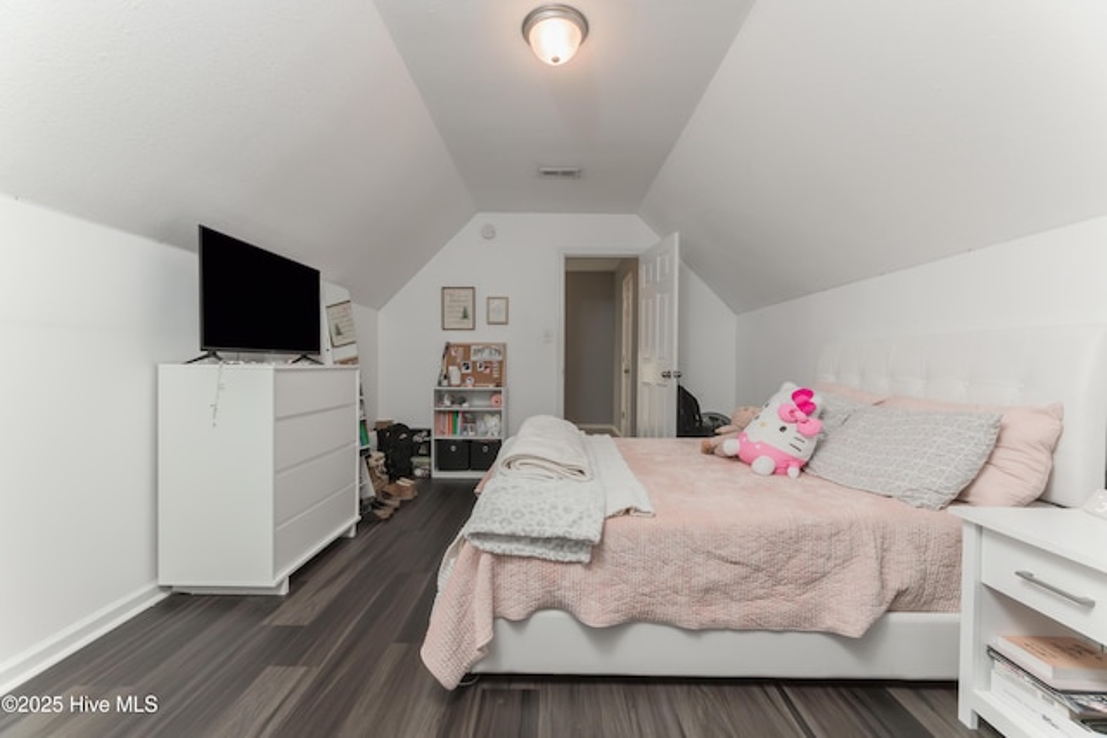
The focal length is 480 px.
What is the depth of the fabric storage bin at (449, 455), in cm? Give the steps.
Endpoints: (434, 454), (469, 454)
Physical span ≈ 29.7 cm
Span in pixels = 469 − 434 = 35 px
Depth = focal length × physical span / span in pixels = 480 × 29.7 / 35 = 407.3 cm
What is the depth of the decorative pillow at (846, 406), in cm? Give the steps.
Endpoints: (820, 398), (884, 399)
Physical span ≈ 29.7 cm
Span in pixels = √((884 − 820)² + (399 − 398)²) = 64 px
Depth = focal length × physical span / span in pixels = 480 × 29.7 / 64 = 222.8 cm
